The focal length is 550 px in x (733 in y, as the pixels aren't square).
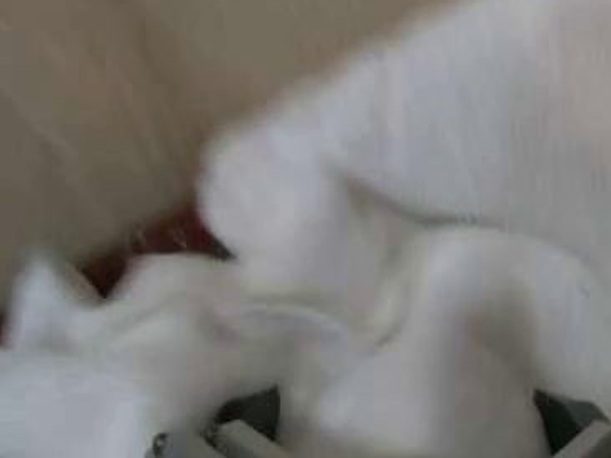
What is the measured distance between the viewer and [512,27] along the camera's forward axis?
0.211m

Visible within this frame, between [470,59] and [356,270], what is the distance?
0.266 ft

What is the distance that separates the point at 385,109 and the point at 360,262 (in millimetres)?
52

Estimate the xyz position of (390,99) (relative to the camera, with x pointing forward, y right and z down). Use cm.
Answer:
(22.1, 3.6, -4.0)

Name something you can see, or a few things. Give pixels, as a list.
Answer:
- towel (509,269)

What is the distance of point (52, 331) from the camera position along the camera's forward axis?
0.204 m

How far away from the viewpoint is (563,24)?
8.13 inches

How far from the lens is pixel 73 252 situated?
12.06 inches

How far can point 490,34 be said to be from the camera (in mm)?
213

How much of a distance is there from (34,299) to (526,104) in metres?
0.195

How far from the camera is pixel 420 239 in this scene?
206 millimetres

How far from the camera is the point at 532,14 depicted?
209mm

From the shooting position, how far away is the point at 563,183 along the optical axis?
21.1 centimetres

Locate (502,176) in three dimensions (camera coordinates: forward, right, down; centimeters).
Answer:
(21.4, 8.2, -1.6)
